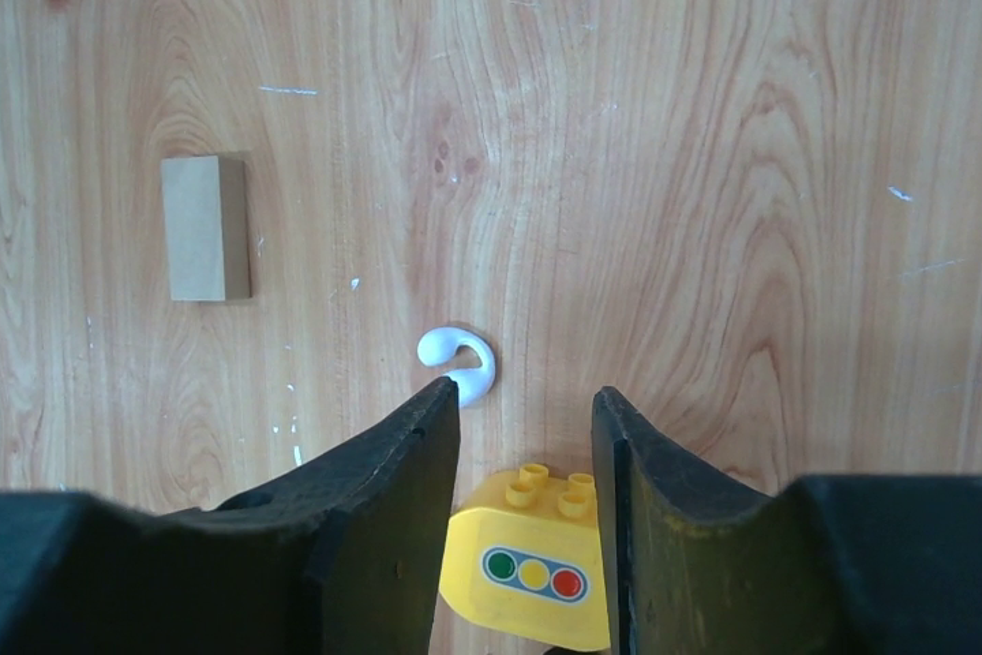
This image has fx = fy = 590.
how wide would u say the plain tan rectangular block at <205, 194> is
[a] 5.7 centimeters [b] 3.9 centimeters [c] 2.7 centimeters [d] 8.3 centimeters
c
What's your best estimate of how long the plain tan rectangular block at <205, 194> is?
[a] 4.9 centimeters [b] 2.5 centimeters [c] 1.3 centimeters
a
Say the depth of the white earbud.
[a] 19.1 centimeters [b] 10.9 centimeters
a
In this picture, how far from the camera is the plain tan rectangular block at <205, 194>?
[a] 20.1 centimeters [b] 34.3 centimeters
a
